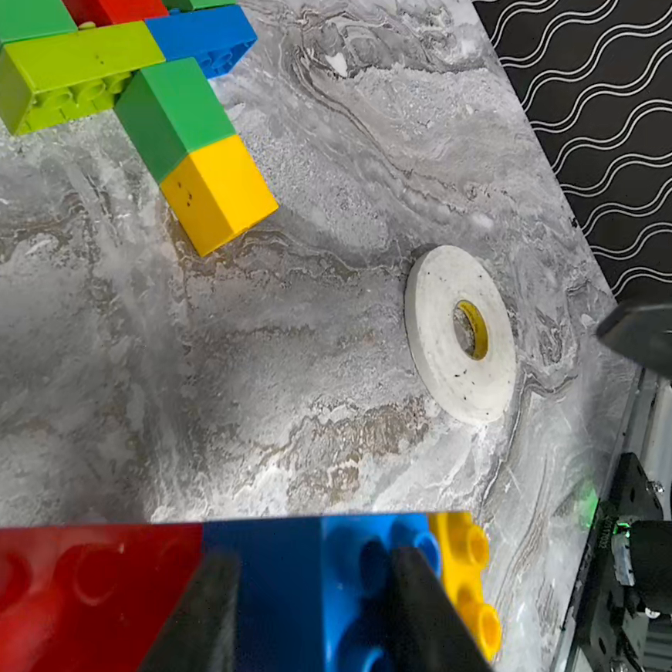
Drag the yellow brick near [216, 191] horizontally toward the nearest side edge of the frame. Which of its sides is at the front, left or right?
left
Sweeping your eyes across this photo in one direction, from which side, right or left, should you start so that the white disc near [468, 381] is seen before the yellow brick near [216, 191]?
right
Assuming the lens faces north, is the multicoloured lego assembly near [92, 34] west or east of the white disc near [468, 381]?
west
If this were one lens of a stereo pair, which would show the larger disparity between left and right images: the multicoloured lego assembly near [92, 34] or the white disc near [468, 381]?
the multicoloured lego assembly
